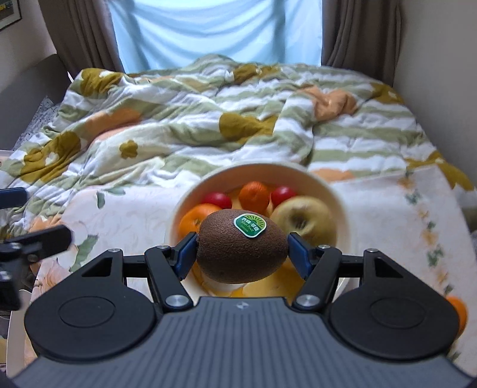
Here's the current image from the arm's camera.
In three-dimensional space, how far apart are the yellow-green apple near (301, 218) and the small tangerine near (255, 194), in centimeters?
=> approx 7.0 centimeters
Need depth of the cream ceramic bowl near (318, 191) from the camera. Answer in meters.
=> Estimated at 0.249 meters.
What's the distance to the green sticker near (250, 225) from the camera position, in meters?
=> 0.122 meters or so.
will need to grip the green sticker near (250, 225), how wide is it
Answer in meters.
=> It's about 0.015 meters across.
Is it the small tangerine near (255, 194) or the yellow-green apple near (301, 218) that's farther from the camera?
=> The small tangerine, it's more distant.
